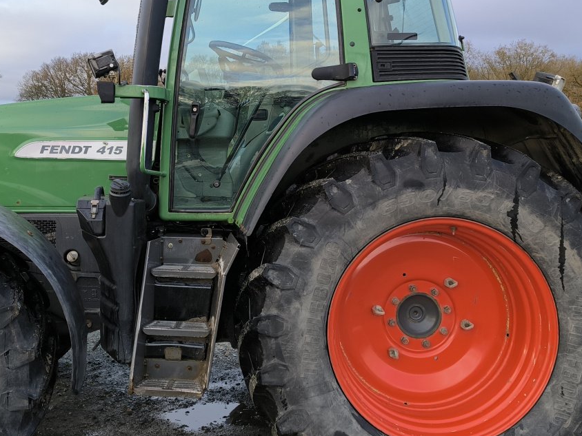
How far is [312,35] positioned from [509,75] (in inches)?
51.4

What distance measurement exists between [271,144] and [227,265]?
565mm

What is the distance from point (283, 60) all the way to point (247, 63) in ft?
0.52

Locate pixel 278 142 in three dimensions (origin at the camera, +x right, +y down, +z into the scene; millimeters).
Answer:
(-57, -325, 2729)

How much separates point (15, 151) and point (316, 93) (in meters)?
1.49

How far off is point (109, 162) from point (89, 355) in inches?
76.1

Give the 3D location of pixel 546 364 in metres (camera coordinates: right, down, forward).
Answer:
(1.00, 0.57, 2.82)

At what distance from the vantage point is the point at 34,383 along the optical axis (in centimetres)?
248

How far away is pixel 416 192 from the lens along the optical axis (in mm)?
2597

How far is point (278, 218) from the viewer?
294cm

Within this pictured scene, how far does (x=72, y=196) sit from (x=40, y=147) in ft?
0.97

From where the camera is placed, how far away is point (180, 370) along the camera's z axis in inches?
108

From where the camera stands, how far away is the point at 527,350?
115 inches

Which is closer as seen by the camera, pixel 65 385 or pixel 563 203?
pixel 563 203

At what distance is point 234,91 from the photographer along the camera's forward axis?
2867 mm

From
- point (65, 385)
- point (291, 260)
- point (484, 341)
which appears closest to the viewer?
point (291, 260)

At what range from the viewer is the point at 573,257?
2.73 m

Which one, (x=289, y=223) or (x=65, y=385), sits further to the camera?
(x=65, y=385)

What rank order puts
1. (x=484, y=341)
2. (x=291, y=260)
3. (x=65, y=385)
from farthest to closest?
(x=65, y=385)
(x=484, y=341)
(x=291, y=260)

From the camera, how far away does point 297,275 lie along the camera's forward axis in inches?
100

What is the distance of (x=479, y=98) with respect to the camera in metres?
2.67

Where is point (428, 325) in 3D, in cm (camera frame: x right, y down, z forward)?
(58, 45, 296)
